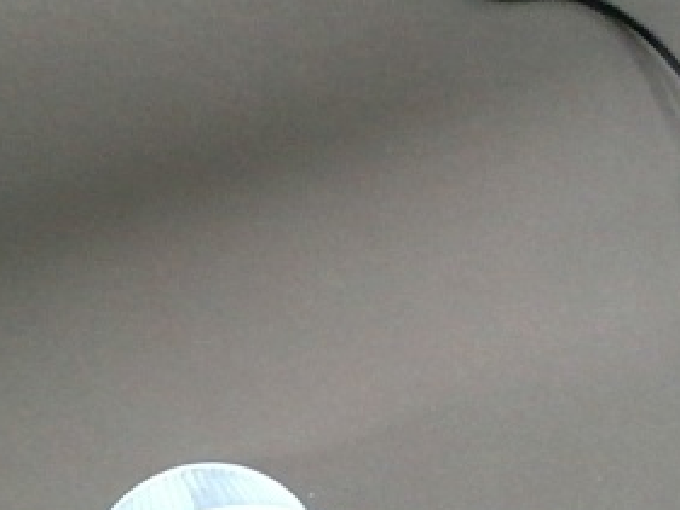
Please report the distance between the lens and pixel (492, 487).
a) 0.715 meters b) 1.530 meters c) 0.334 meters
c
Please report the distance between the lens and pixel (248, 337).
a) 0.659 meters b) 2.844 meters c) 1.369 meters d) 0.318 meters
d
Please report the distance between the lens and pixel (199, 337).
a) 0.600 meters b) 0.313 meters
b
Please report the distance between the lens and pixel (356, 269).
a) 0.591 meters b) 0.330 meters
b
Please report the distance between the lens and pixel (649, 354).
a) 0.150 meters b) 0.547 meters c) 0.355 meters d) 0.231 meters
c
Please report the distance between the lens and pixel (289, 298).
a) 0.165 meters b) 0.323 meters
b
